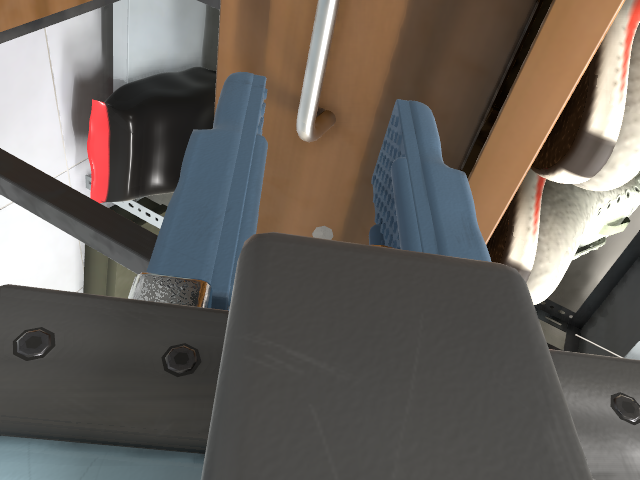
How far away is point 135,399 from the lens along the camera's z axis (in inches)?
2.51

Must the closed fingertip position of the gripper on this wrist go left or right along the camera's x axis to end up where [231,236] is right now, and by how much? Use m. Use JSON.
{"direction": "left", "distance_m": 0.017}

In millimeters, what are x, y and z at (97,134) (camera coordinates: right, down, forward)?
(-436, -207, 1066)

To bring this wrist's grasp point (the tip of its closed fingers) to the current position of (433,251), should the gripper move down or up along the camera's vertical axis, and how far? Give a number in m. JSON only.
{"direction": "down", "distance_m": 0.034}

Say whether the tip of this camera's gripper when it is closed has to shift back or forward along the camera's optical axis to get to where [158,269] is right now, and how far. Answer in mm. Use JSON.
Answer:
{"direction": "back", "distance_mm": 65}

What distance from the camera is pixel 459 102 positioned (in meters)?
0.223

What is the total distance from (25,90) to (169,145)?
0.920 ft

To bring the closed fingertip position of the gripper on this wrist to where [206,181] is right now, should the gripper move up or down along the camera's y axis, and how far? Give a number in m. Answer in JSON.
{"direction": "down", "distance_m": 0.020}

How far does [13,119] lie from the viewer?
1.038 m

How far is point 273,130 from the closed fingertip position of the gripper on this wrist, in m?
0.128

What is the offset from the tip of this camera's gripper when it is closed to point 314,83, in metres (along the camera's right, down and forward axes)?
(-0.003, -0.031, 0.061)

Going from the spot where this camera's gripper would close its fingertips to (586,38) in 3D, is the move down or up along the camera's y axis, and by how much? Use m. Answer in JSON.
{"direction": "up", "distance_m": 0.029}

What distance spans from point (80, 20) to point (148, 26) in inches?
5.26

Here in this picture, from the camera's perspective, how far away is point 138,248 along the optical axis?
40.6cm

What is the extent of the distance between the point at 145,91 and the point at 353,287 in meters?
1.140

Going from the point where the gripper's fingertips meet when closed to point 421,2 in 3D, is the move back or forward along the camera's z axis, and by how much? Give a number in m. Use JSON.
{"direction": "forward", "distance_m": 0.053}

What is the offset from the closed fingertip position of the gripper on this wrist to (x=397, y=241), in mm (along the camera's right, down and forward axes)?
(17, 32, -30)

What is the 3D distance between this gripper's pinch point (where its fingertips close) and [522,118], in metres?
0.074

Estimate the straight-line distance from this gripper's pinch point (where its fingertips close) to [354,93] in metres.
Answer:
0.096

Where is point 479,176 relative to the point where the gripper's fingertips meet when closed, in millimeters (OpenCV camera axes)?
(59, 7, 49)
